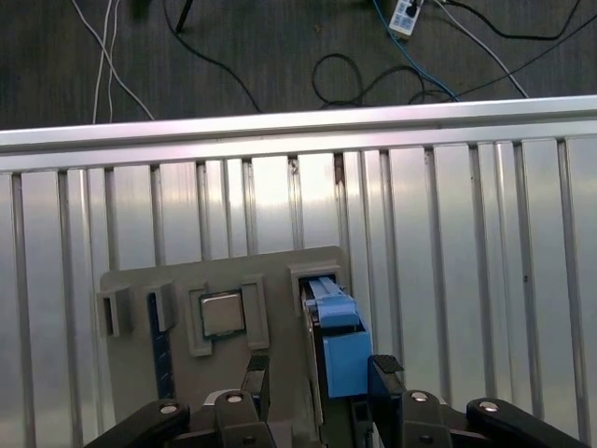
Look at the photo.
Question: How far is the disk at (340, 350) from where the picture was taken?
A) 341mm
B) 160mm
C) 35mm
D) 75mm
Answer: B) 160mm

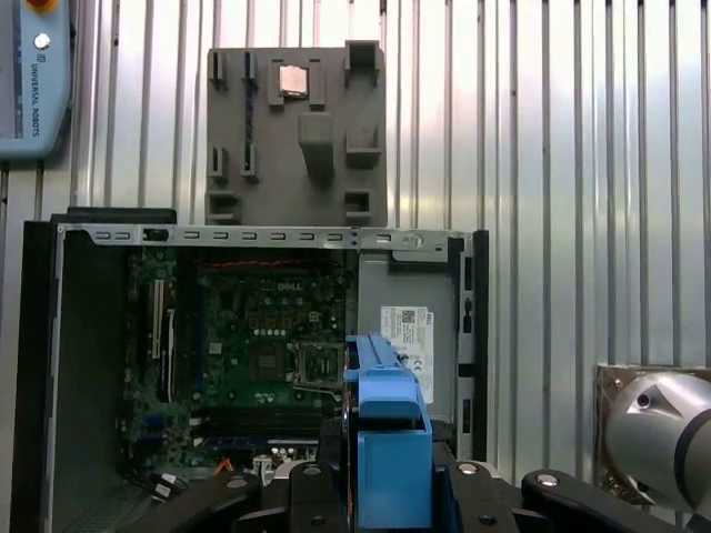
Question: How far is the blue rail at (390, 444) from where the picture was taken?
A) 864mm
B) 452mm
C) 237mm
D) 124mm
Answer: D) 124mm

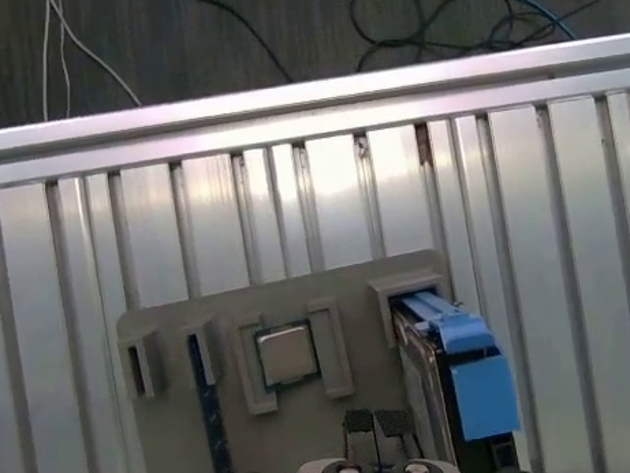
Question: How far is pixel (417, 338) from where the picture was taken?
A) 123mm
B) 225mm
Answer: B) 225mm

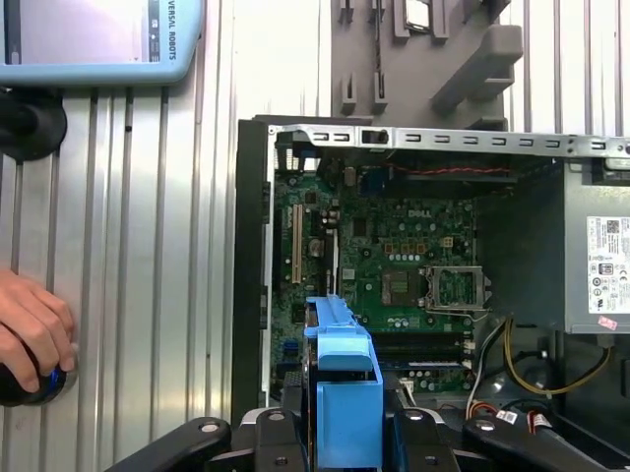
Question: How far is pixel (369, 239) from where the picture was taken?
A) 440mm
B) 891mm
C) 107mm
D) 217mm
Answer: A) 440mm

